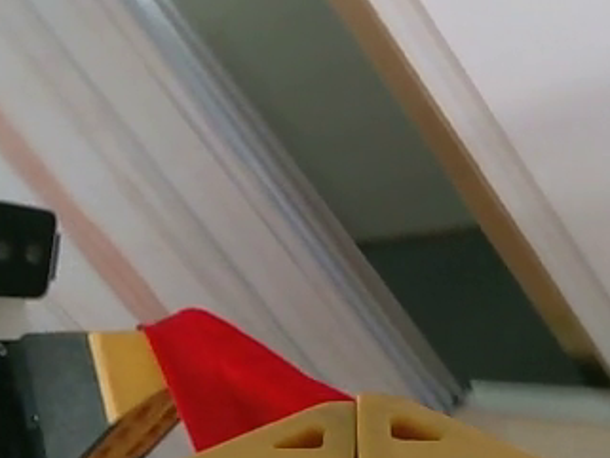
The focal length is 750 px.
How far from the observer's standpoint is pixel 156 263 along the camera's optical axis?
926mm

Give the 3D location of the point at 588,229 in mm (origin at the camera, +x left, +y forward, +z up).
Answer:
(-322, 833, 0)

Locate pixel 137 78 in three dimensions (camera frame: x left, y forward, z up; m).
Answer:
(0.206, 0.928, 0.187)

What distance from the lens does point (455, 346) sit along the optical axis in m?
2.753

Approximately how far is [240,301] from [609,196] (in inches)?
18.49

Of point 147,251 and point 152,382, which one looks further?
point 147,251

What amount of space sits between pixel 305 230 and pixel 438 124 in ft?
0.828

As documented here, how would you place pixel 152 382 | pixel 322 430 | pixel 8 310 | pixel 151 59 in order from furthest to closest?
pixel 151 59 → pixel 8 310 → pixel 152 382 → pixel 322 430

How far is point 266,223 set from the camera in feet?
3.299

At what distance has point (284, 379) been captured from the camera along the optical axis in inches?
11.55

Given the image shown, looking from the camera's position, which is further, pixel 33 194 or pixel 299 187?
pixel 299 187

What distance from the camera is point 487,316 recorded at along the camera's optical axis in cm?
276.7

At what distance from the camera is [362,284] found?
1051 mm

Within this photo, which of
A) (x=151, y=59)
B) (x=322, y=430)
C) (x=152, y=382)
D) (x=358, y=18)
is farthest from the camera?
(x=151, y=59)

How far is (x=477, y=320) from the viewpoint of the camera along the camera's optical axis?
109.90 inches

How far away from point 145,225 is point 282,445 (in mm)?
863

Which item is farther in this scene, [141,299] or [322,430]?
[141,299]

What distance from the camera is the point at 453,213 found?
340.0 cm

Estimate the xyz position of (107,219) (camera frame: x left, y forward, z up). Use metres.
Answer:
(0.231, 0.898, 0.013)

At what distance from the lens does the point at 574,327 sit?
3.154 ft

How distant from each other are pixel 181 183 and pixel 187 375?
67.9 cm

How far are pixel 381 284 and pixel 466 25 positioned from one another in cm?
43.0

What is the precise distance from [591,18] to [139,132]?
543 mm
